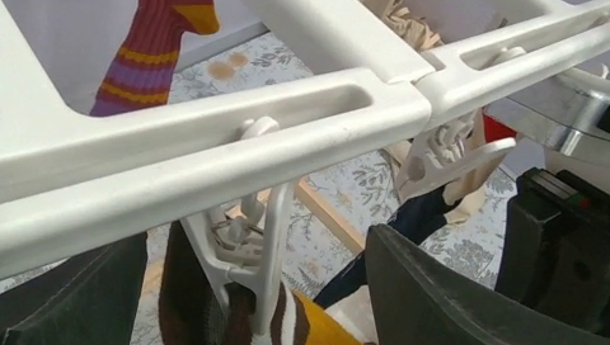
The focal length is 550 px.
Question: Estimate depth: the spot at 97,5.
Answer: Approximately 620 mm.

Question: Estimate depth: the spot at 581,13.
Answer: Approximately 195 mm.

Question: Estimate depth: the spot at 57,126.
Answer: Approximately 83 mm.

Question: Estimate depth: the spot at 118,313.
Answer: Approximately 119 mm.

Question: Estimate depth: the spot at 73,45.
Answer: Approximately 637 mm.

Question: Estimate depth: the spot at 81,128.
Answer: Approximately 85 mm.

